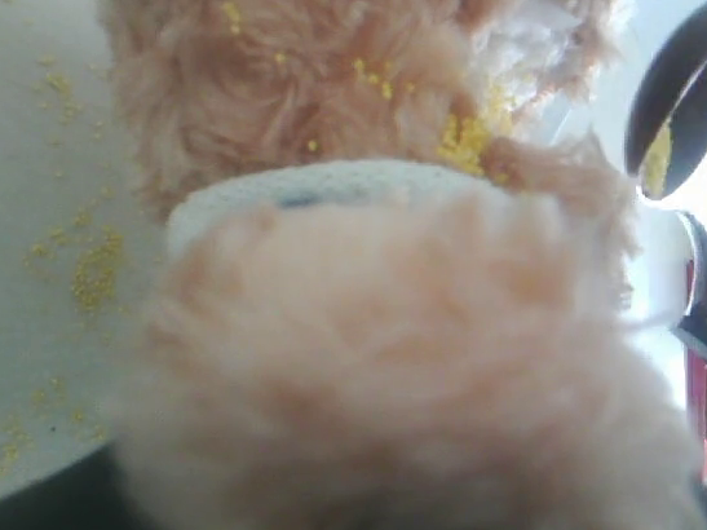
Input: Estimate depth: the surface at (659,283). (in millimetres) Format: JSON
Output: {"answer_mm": 948}
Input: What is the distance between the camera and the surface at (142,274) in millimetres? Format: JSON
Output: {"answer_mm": 213}
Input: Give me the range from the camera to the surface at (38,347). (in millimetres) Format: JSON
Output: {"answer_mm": 184}
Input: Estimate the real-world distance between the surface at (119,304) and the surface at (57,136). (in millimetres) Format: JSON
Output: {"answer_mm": 55}
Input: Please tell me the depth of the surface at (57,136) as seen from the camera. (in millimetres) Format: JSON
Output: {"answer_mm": 189}
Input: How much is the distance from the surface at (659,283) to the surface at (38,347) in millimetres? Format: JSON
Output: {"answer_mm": 936}
